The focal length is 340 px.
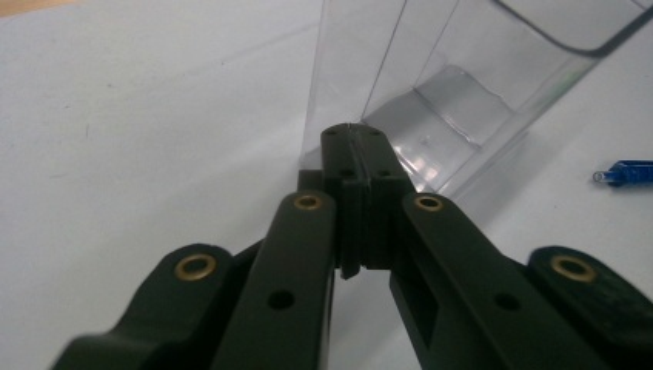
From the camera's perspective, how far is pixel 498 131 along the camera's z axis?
0.598ft

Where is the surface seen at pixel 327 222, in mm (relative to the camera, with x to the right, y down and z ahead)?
(0, 8, 74)

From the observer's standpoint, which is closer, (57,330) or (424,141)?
(57,330)

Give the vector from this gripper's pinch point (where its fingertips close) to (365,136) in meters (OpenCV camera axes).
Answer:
(0.009, -0.012, 0.007)

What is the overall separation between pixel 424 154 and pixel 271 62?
95 mm

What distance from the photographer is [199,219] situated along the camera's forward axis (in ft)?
0.431

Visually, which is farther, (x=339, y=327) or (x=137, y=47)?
(x=137, y=47)

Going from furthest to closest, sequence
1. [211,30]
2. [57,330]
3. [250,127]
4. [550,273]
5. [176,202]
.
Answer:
[211,30]
[250,127]
[176,202]
[57,330]
[550,273]

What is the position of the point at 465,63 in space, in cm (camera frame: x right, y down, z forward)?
(8.4, -7.4, 20.2)

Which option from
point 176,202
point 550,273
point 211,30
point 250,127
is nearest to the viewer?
point 550,273

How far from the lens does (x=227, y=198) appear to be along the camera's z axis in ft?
0.453

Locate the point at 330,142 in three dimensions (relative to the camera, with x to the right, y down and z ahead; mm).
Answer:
(1, -14, 111)

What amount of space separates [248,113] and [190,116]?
2.7 cm

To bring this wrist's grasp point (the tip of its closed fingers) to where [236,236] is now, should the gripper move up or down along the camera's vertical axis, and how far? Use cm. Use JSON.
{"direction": "down", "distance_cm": 2.5}

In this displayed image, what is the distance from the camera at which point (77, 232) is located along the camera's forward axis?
12.1 centimetres

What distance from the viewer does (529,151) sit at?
17.9cm

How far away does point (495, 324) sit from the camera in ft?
0.165

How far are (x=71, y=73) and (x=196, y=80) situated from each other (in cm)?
5.6

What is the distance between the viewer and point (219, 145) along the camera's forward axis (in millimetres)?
150

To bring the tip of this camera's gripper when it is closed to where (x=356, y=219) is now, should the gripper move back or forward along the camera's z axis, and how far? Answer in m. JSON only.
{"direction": "back", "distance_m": 0.019}

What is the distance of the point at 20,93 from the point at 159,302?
153mm

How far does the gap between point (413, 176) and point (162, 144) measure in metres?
0.115

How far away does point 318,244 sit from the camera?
67 millimetres

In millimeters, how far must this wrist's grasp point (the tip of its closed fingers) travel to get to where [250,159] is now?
57

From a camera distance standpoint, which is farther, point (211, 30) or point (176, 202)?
point (211, 30)

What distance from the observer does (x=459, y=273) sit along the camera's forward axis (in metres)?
0.060

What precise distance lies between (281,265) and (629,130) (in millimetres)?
244
